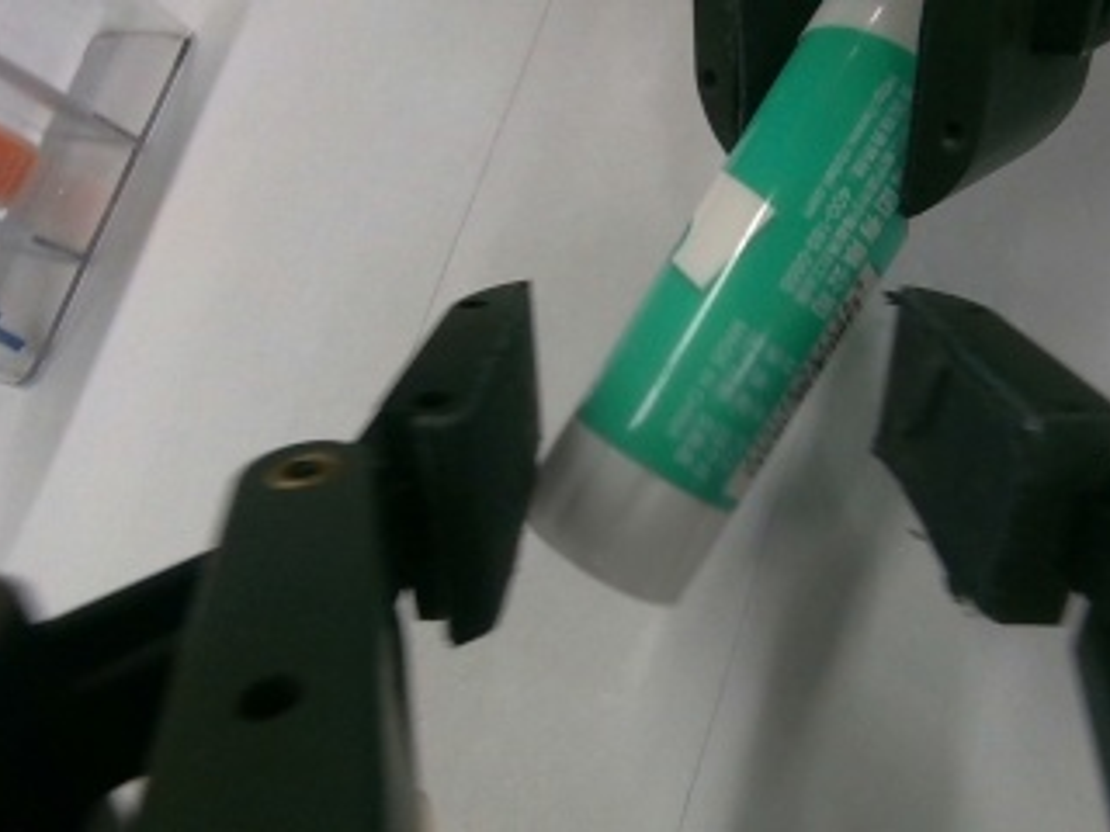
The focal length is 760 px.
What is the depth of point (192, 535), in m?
0.186
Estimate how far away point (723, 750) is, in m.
0.125
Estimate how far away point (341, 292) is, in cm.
18.8
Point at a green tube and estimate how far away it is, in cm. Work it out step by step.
Location: (761, 313)
Edge pixels: (682, 243), (842, 340)
Size in pixels = sqrt((842 - 682)^2 + (340 - 243)^2) = 187 px
Physical size: about 2.3 cm
Depth = focal length * physical size / size in pixels = 760 * 2.3 / 187 = 9.3 cm
